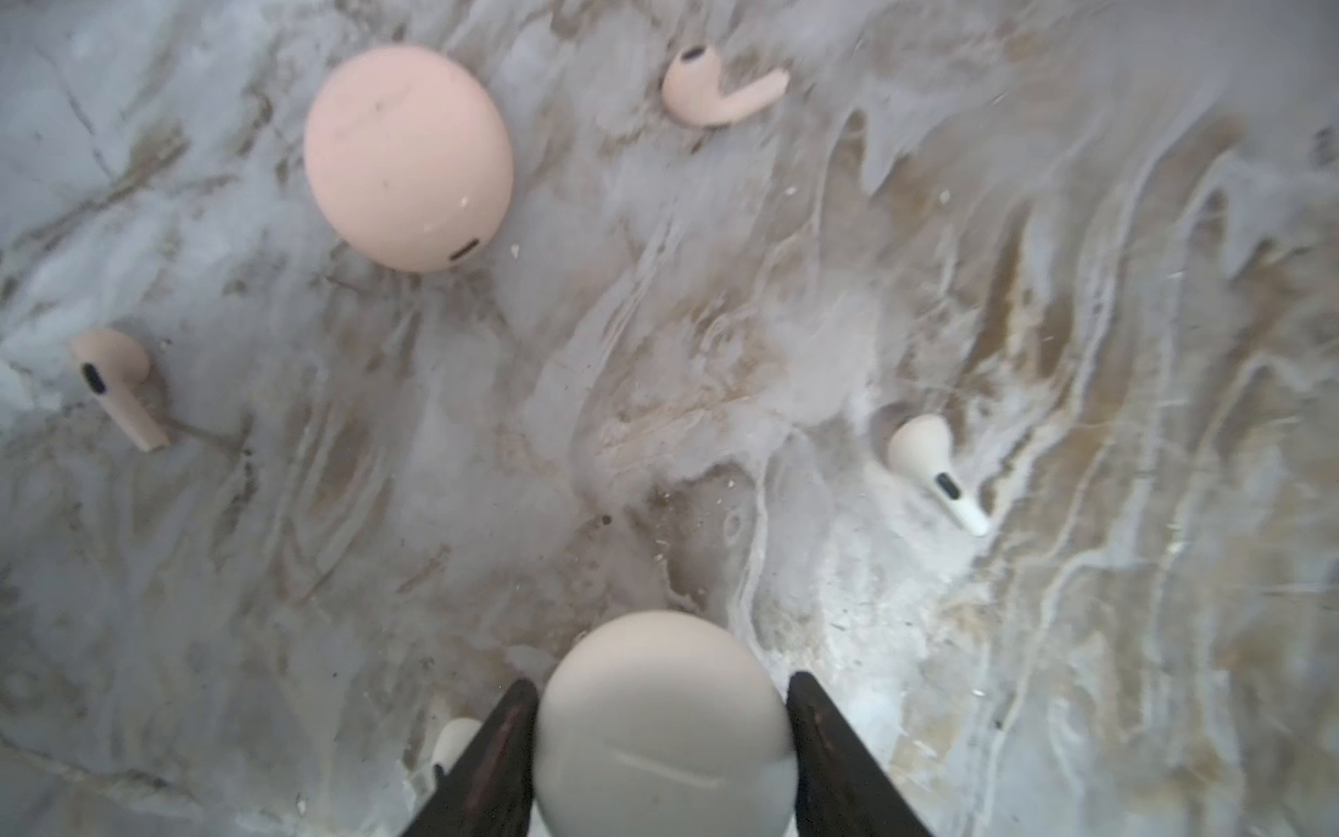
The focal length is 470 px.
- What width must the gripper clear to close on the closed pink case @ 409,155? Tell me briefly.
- Close to 4.8 cm.
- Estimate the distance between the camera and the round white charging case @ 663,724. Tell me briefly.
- Estimated at 7.9 cm.
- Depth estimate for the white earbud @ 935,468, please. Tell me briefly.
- Roughly 11.1 cm from the viewpoint.
